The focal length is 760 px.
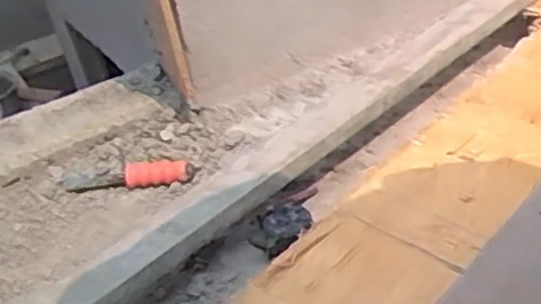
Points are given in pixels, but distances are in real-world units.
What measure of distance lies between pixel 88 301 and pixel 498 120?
56.0 cm

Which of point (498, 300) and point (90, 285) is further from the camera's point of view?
point (90, 285)

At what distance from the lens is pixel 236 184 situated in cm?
92.5

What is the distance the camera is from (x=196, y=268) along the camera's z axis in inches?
36.52

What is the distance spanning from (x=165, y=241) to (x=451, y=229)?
32.5 centimetres

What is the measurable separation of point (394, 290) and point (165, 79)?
60.2 centimetres

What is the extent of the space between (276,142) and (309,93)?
12.19 inches

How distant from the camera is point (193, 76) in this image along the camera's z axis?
111.9 cm

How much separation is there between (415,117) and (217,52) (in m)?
0.310

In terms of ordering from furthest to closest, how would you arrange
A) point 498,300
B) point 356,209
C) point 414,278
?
point 356,209 > point 414,278 > point 498,300

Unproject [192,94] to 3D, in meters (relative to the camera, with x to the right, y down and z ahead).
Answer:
(-0.110, -0.082, 1.120)

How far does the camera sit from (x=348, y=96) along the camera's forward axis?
1041 millimetres

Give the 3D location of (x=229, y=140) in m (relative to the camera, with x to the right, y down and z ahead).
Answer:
(-0.060, -0.017, 1.152)

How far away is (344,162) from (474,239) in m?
0.286

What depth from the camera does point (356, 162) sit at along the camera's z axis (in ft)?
3.519

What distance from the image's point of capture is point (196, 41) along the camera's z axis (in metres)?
1.112

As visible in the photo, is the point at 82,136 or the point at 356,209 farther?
the point at 82,136

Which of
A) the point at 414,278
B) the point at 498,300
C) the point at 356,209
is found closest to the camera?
the point at 498,300

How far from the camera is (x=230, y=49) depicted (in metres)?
1.157

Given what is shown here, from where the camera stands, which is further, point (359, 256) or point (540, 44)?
point (540, 44)

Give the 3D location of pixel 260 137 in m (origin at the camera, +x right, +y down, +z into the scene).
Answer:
(-0.015, -0.021, 1.166)

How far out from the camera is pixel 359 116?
1.003 meters

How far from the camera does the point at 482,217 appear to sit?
848 mm
